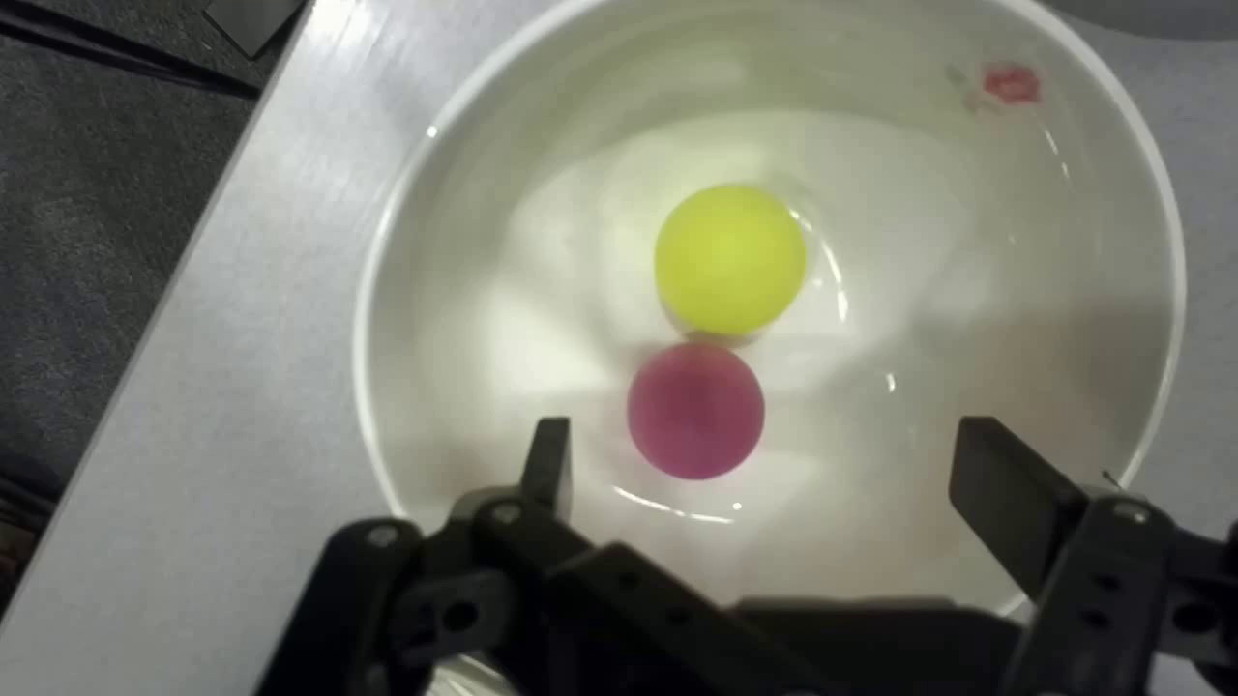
More than 1 inch wide: is that true of the purple ball seen at x=695, y=411? Reply YES or NO.
YES
I'd like the distance from the camera to the yellow ball seen at x=730, y=260.
about 6.8 inches
